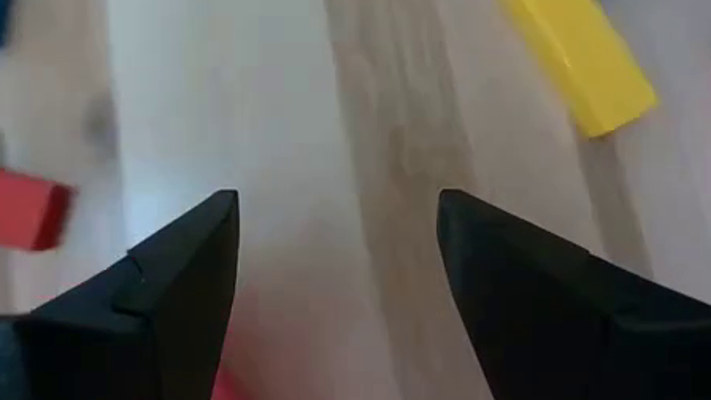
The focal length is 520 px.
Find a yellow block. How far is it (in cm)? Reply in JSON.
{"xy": [578, 46], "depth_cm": 19.4}
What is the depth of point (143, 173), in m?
0.19
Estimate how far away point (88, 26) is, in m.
0.20
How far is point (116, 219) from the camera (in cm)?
19.0
